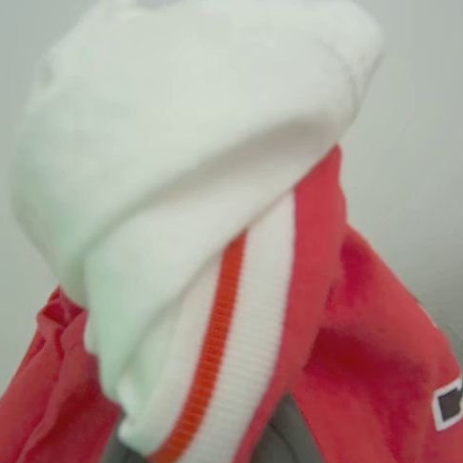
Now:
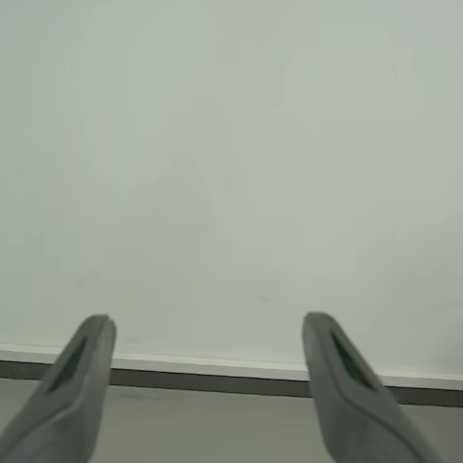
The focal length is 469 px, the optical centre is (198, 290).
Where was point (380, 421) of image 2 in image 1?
on the gripper
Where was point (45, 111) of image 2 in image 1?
out of view
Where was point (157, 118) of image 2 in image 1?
out of view
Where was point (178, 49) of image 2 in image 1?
out of view
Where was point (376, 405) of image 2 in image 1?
on the gripper
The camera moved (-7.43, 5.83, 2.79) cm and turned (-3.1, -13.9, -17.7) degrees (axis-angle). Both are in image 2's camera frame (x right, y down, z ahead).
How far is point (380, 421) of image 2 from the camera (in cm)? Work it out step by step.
Match in image 1: it moves with the camera, so can't triangulate
Depth ≈ 7.7 cm
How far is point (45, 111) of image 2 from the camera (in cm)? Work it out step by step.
Match in image 1: out of view, so can't triangulate
Depth ≈ 57.0 cm
